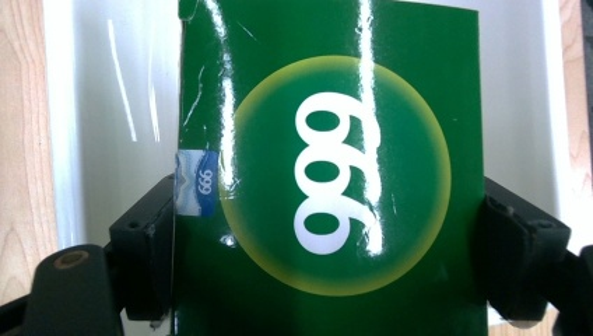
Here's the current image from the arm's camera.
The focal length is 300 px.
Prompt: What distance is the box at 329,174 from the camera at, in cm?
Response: Roughly 7.6 cm.

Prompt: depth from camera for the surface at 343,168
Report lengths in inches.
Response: Roughly 3.0 in.

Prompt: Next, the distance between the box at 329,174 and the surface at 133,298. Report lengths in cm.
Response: Roughly 5.4 cm.

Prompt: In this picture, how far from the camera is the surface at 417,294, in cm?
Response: Roughly 7.7 cm.

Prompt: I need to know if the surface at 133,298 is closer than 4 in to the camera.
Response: Yes.

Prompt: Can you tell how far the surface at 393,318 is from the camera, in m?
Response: Roughly 0.076 m.

